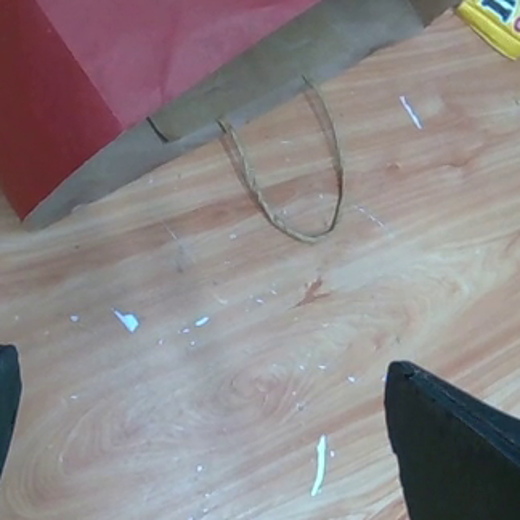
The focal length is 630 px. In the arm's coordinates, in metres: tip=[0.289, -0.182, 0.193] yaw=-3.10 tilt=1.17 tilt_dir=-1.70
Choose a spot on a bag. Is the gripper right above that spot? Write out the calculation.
Bag: at (90, 32)
Going straight down, the gripper lands at: (73, 410)
Gap right in the image ≈ -0.024 m, after correcting for the viewing angle (in raw pixels, the point is right of the landing spot)
Gap up in the image ≈ 0.123 m
Image right, in the arm's axes = (cos(yaw), sin(yaw)) = (cos(-3.10), sin(-3.10)) = (-0.999, -0.042)
Image up, in the arm's axes = (-sin(yaw), cos(yaw)) = (0.042, -0.999)
Move = gap right × image right + gap up × image up = -0.024 × (-0.999, -0.042) + 0.123 × (0.042, -0.999) = (0.029, -0.122) m
Goal = tip + move = (0.289, -0.182) + (0.029, -0.122) = (0.318, -0.304) m
Length of the move = √(0.029² + (-0.122)²) = 0.125 m
Lined up (within 0.02 m)? 0.125 ≥ 0.02, so no
